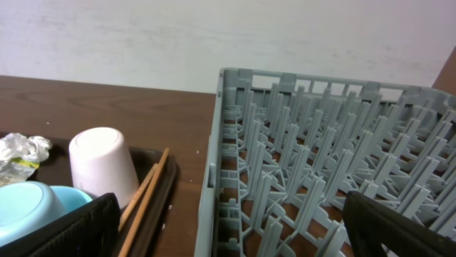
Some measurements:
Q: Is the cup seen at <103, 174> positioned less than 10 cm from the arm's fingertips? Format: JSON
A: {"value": false}
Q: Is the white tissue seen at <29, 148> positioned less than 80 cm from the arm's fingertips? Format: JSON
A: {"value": true}
